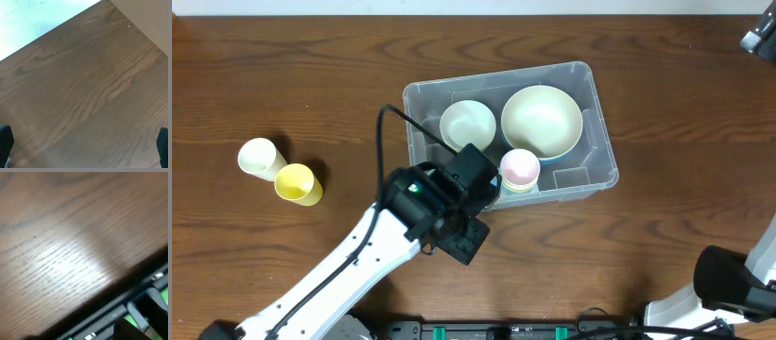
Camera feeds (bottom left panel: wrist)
Query: From where the camera is, is the surface at 138,310 the more distant one compared to the surface at 9,213? Answer yes or no.
Result: Yes
Query: I need to know which of the surface at 67,212 and the surface at 166,297 is farther from the camera.
Result: The surface at 166,297
Query: Estimate the real-world distance between the surface at 155,329 and the surface at 166,297.
Result: 5.9cm
Query: Find the depth of the surface at 155,329.
Result: 27.2cm
Query: Which is farther away in this picture, the surface at 103,319 or the surface at 44,229?
Result: The surface at 103,319
Query: Give the 3D distance separating the surface at 44,229 and the surface at 67,212.
Result: 3.3cm
